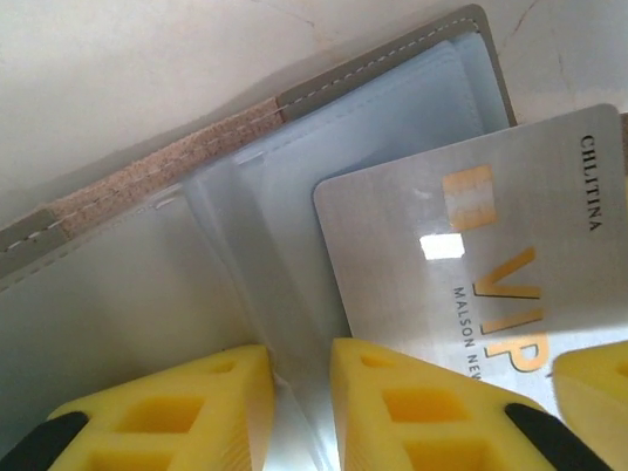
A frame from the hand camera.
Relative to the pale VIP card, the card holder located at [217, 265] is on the left in the image.
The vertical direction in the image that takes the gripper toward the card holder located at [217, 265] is up.
